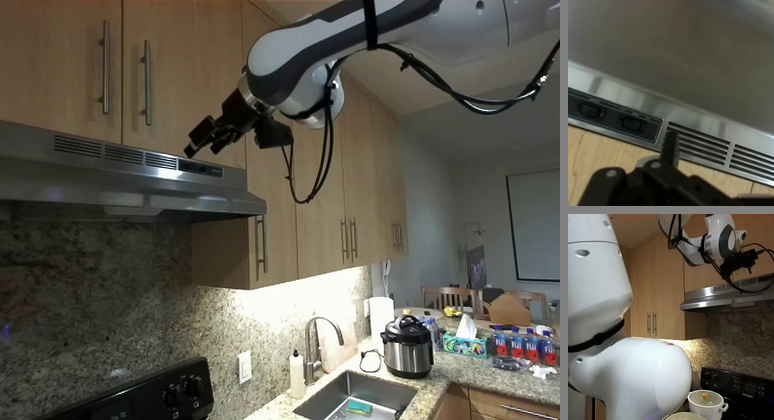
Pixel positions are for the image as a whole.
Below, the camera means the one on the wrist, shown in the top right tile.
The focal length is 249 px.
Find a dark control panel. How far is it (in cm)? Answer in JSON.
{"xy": [613, 117], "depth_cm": 28.4}
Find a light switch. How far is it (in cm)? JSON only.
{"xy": [589, 111], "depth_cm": 27.6}
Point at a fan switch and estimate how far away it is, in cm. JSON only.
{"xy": [631, 124], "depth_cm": 28.5}
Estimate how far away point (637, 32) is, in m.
0.22
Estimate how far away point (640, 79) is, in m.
0.28
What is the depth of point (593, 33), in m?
0.23
